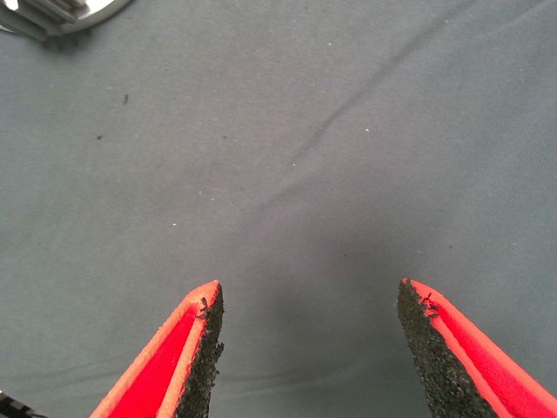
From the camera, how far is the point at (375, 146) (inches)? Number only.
6.1
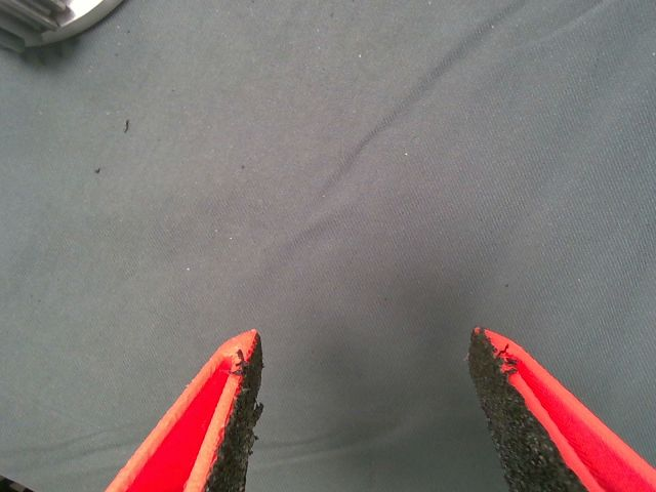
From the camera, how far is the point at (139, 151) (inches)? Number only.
6.3
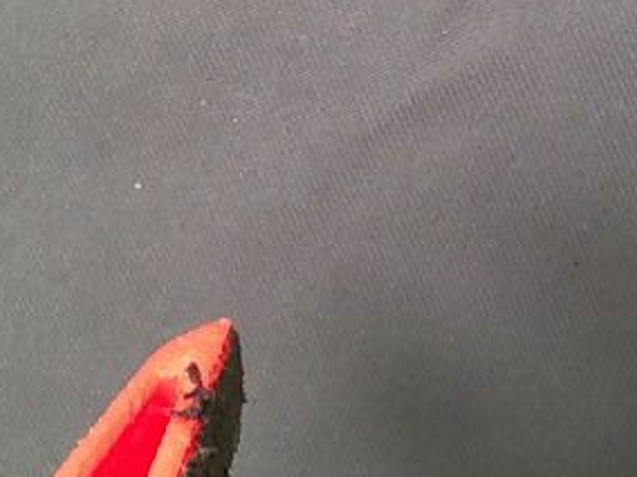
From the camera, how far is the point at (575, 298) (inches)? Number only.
6.3
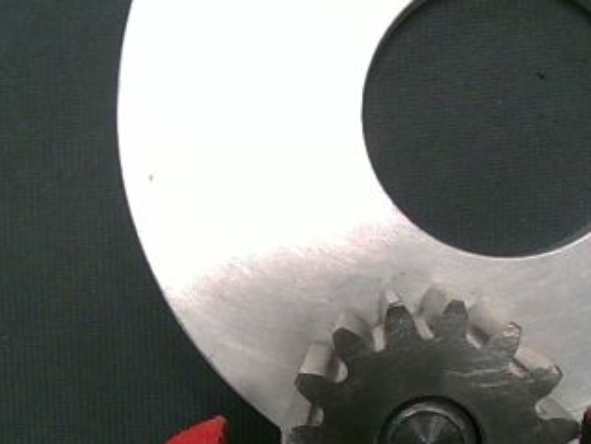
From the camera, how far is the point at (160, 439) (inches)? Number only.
5.1
